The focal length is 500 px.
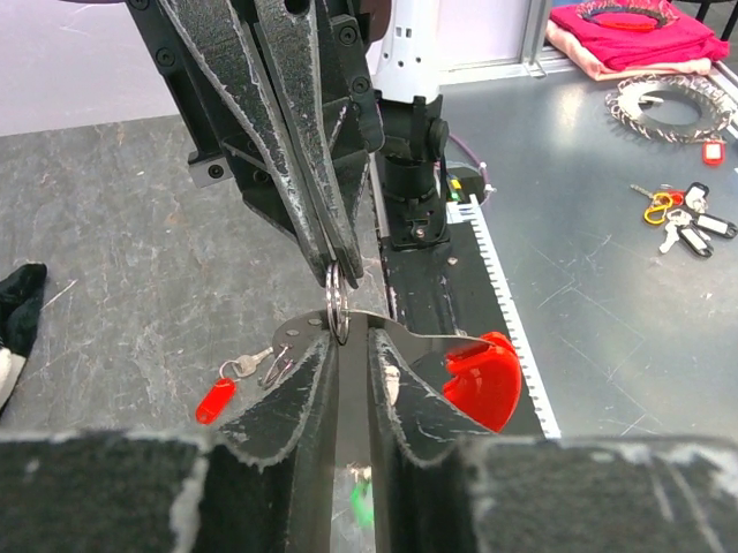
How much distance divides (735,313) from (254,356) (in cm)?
49.1

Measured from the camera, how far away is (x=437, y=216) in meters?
0.605

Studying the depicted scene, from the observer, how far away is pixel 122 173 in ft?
2.363

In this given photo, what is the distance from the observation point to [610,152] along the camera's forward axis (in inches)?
26.87

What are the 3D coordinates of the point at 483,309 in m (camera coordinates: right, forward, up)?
(0.121, 0.530, -0.035)

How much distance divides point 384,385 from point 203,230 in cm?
58.1

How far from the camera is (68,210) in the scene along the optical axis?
676 mm

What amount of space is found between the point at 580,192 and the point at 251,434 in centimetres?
64.1

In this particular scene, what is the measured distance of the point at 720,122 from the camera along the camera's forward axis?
0.700 metres

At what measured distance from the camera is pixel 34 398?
19.38 inches

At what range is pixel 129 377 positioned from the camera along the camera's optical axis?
50.2 centimetres

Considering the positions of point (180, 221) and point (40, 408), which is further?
point (180, 221)

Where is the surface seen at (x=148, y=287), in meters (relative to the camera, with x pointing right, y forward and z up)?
(-0.260, 0.577, -0.013)

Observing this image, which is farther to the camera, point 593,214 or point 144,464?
point 593,214

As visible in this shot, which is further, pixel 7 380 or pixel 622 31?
pixel 622 31

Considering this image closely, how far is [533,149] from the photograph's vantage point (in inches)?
27.51

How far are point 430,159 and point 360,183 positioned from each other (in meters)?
0.420
